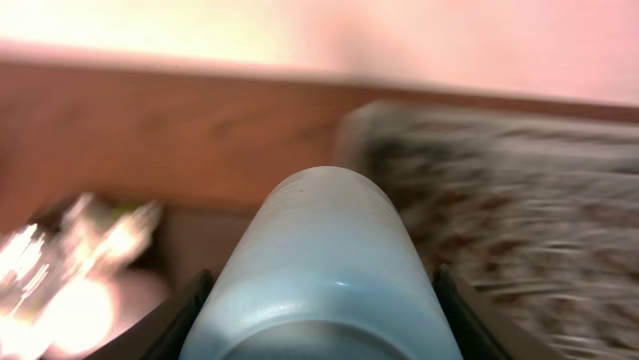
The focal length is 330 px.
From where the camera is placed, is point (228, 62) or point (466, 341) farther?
point (228, 62)

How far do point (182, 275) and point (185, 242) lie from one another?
3.6 cm

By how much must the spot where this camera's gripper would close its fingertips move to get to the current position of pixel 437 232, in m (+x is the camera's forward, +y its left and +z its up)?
(0.248, -0.129, -0.022)

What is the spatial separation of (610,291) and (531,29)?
281mm

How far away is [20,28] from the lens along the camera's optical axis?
43.5 cm

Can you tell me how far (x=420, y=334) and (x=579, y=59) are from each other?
468 mm

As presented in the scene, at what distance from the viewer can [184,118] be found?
432mm

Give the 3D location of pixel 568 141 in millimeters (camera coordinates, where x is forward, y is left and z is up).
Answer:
(333, -261, 38)

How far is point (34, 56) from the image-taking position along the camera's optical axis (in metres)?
0.46

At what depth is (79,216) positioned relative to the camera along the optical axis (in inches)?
13.02

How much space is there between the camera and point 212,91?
0.45 meters

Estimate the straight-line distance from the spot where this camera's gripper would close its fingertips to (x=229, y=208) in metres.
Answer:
0.31

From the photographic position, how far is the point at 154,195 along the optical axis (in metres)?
0.39

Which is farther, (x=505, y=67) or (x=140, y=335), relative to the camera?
(x=505, y=67)

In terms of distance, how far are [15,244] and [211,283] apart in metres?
0.34

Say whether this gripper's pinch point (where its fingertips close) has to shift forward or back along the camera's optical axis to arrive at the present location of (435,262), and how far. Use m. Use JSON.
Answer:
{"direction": "forward", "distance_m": 0.241}

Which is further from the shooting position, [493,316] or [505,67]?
[505,67]

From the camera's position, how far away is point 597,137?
324mm

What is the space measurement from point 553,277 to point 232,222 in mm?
343

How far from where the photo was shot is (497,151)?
347mm

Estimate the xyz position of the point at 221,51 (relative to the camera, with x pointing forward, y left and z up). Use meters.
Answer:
(0.433, 0.128, 0.170)

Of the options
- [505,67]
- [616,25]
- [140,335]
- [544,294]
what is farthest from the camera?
[505,67]

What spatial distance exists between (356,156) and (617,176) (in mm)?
277

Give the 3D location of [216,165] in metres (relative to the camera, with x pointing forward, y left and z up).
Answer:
(0.408, 0.127, 0.016)

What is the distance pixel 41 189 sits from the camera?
1.273ft

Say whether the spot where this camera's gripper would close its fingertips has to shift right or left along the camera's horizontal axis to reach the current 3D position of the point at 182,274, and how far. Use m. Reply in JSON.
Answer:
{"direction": "left", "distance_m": 0.147}

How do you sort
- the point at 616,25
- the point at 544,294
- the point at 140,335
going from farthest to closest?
the point at 616,25 → the point at 544,294 → the point at 140,335
